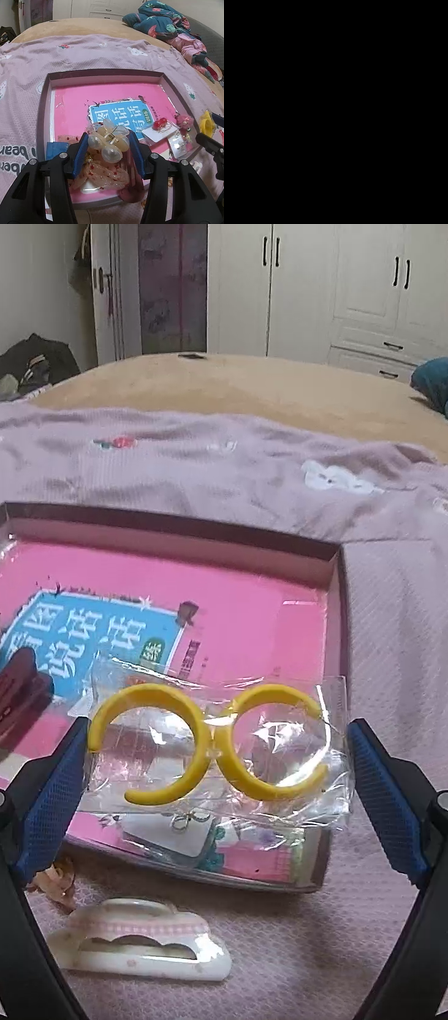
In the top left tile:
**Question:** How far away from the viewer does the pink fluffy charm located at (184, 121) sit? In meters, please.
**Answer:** roughly 0.195 m

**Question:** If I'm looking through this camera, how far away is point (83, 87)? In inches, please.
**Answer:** roughly 8.7 in

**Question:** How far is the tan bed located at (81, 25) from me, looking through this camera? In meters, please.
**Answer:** roughly 0.597 m

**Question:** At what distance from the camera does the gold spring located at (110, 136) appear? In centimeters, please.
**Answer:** roughly 10.7 cm

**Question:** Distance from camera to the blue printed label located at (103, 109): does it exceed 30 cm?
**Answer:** no

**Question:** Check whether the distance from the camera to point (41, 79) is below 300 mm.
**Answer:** yes

